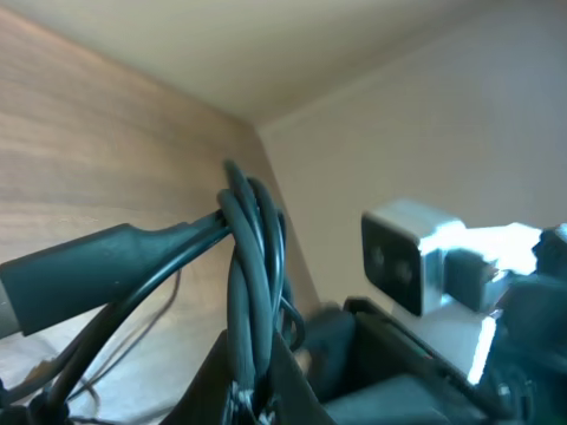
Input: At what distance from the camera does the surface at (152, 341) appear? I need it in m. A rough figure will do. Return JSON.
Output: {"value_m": 0.41}
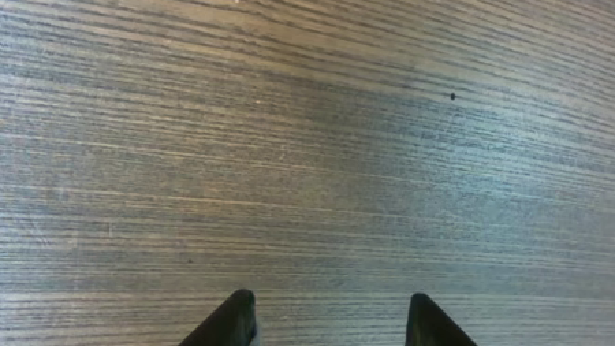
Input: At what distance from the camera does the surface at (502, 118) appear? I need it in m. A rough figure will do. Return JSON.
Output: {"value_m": 0.18}
